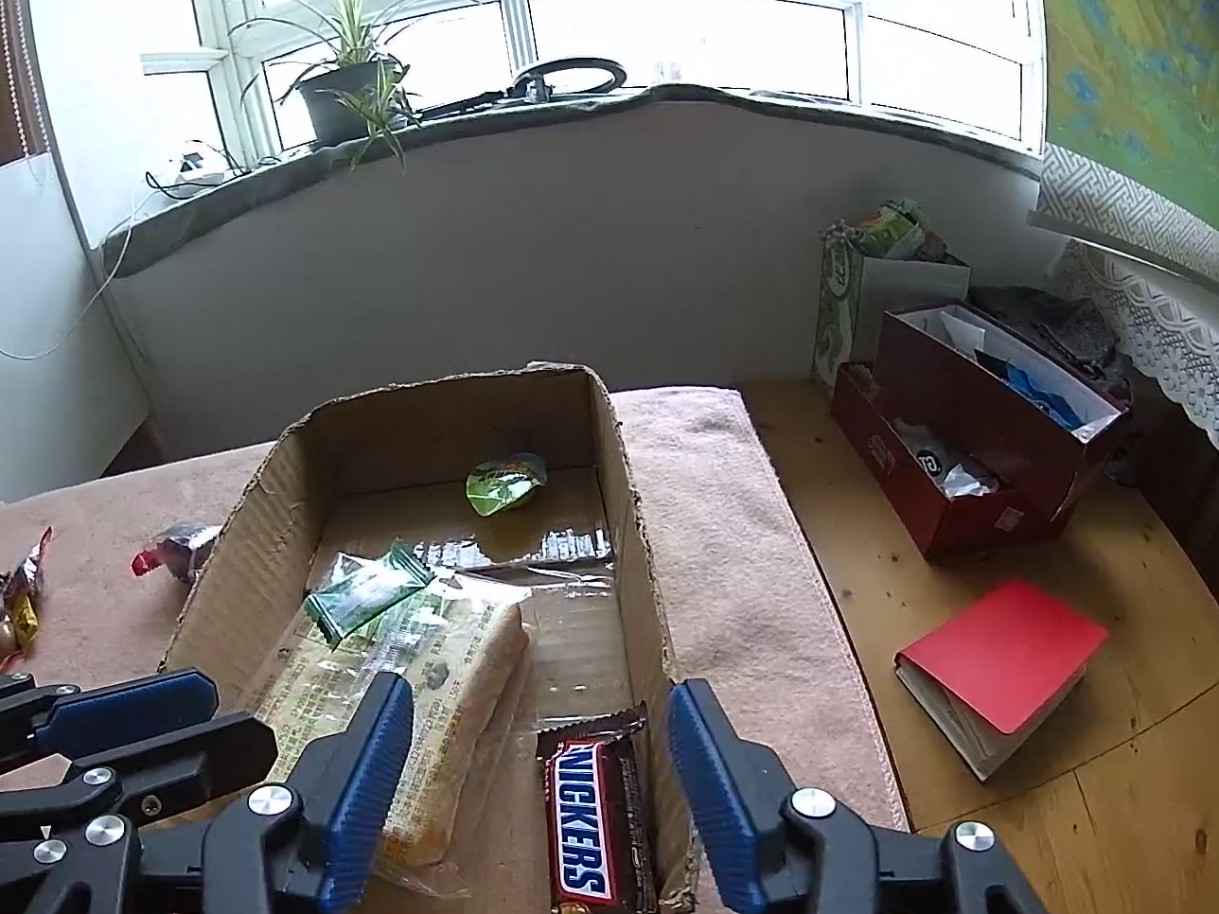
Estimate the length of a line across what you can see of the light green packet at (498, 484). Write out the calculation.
Physical size ≈ 4.3 cm
Endpoints: (466, 496), (546, 468)
Size in the image = √((546 − 466)² + (496 − 468)²) = 85 px
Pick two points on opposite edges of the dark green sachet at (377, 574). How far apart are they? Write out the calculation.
Physical size ≈ 4.6 cm
Endpoints: (311, 618), (414, 550)
Size in the image = √((414 − 311)² + (618 − 550)²) = 123 px
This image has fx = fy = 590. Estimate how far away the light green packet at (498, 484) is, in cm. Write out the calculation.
Distance = focal length × physical size ÷ size in the image = 590 × 4.3 ÷ 85 = 29.8 cm
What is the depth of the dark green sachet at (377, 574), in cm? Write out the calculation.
Distance = focal length × physical size ÷ size in the image = 590 × 4.6 ÷ 123 = 22.1 cm
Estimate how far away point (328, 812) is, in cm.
7.5
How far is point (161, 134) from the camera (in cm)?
75.5
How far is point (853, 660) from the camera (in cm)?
20.5
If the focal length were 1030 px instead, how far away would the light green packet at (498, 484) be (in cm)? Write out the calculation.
Distance = focal length × physical size ÷ size in the image = 1030 × 4.3 ÷ 85 = 52.1 cm
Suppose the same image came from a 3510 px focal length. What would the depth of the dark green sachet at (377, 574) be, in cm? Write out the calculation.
Distance = focal length × physical size ÷ size in the image = 3510 × 4.6 ÷ 123 = 131.3 cm
